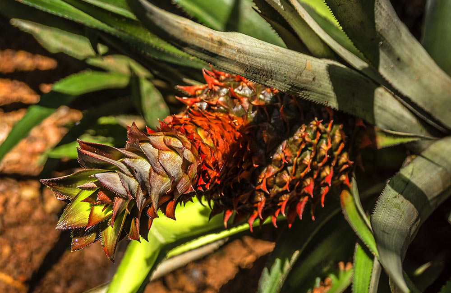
how wide the dark shaded leaf located at (x=149, y=101) is? Reply in plain English.
=> Around 25 mm across.
how wide the pineapple located at (x=208, y=162) is? Reply in plain English.
=> Around 94 mm across.
how big is the pineapple located at (x=208, y=162) lengthwise
Reply in plain English.
=> That's around 201 mm.
